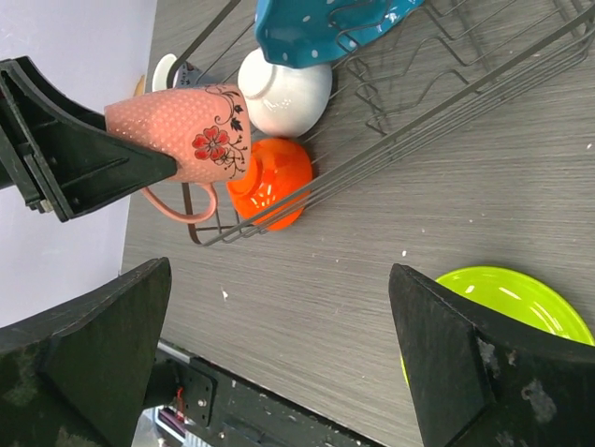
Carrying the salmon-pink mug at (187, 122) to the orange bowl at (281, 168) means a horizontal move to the right in the frame.
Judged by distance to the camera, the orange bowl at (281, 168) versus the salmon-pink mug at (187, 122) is farther.
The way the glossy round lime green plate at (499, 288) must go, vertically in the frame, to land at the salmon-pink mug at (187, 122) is up.
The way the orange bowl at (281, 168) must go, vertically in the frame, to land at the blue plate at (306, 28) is up.
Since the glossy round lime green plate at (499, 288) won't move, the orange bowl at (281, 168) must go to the right in the image to meet it.
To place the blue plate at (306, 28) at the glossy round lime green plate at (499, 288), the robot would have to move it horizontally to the right in the image.
